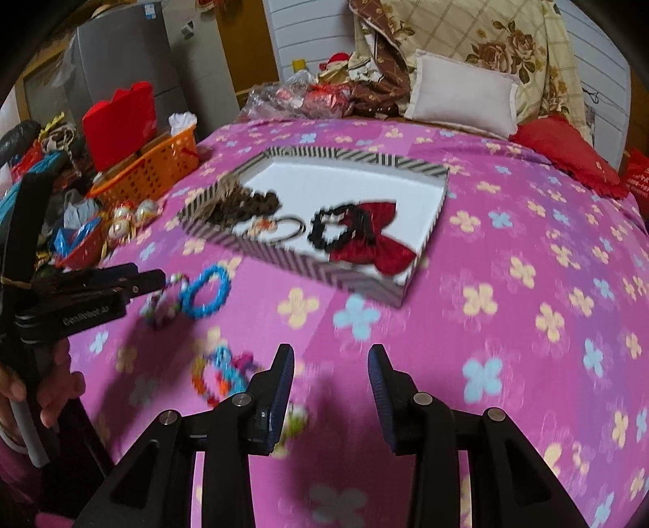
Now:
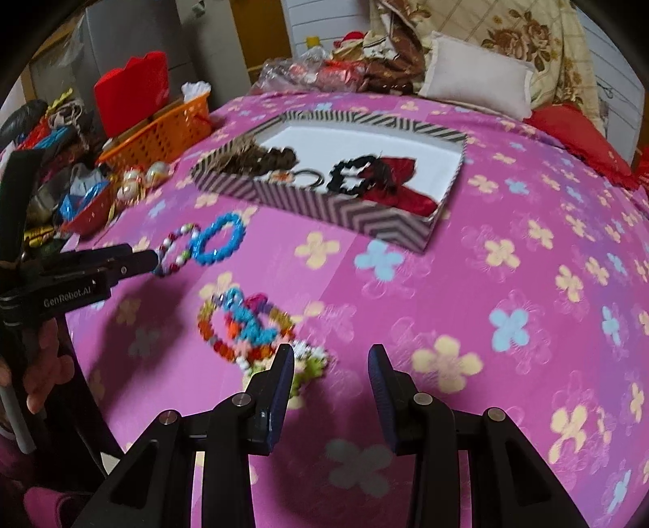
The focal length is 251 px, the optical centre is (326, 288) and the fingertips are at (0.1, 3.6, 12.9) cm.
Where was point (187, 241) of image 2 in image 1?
[177, 292]
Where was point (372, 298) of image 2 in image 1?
[349, 358]
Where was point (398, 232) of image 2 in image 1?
[374, 290]
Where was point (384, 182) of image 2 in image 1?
[363, 233]
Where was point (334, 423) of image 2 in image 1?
[315, 471]
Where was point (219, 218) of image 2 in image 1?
[205, 269]
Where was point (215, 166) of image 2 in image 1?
[200, 215]
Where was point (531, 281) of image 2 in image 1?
[509, 326]
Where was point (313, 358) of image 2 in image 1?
[295, 416]
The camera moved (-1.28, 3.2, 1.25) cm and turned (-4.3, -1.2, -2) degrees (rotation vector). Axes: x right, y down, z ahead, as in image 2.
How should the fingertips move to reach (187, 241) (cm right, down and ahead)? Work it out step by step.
Match in image 1: (177, 292)
Lens distortion: too large to triangulate
Depth ≈ 25.0 cm
Right of the camera ≈ -15.7 cm
Down from the camera ≈ -5.4 cm
From the fingertips = (right, down, depth) - fingertips = (-15.7, -5.4, 25.0) - (0.1, 3.6, 12.9) = (-15.8, -9.0, 12.1) cm
Is that point where the fingertips would close? no
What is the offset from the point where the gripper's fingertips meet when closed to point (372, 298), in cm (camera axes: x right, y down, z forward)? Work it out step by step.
Match in image 1: (349, 358)
Lens distortion: small
Without the rotation = (349, 358) rotated by (4.3, 1.2, 2) degrees = (352, 339)
Shift in y = 339 - 298 = 41 px
Pixels from centre = 339 - 288 = 51 px
Depth = (focal length · move down - pixels from centre · move ahead) / shift = (251 · 3.2 - 51 · 1.25) / 41 = (803.2 - 63.75) / 41 = 739.45 / 41 = 18.0 cm
Right of the camera = (x - centre x) · depth / focal length = (372 - 326) · 18.0 / 251 = 3.3 cm
Down from the camera = (y - centre y) · depth / focal length = (298 - 288) · 18.0 / 251 = 0.7 cm
From the fingertips = (right, down, depth) - fingertips = (3.3, 0.7, 18.0) - (0.1, 3.6, 12.9) = (3.2, -2.9, 5.1) cm
Is that point where the fingertips would close? no
